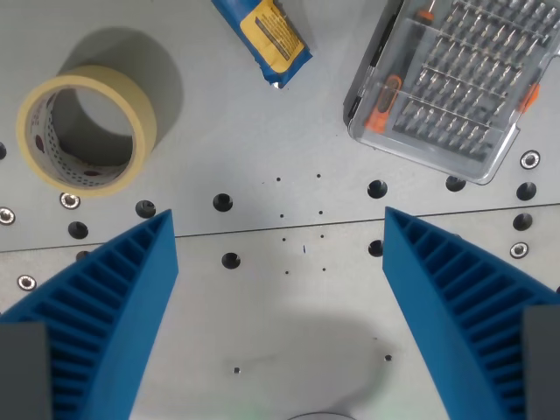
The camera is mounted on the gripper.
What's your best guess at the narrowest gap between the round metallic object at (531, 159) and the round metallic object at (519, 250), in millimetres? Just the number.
74
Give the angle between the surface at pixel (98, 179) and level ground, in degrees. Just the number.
89
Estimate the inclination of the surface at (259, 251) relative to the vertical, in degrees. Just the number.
90
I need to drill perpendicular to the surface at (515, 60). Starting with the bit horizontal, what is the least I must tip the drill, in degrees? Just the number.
88
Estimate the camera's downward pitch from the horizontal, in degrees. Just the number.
66
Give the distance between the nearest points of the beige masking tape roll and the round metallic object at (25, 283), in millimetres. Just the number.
132
